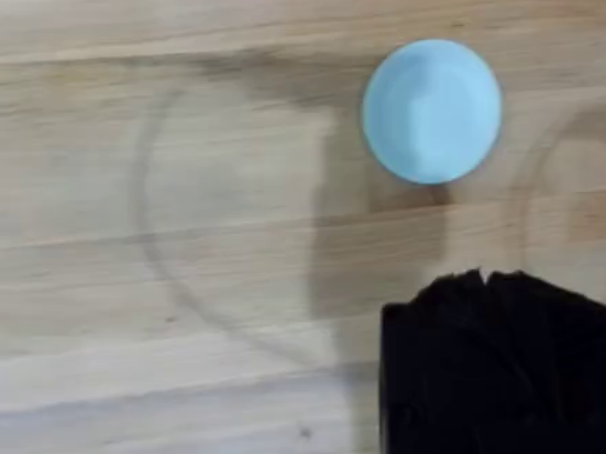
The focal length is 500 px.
Looking through the camera, the pale blue plate is about 41.7 cm away.
The width of the pale blue plate is 11.7 cm.
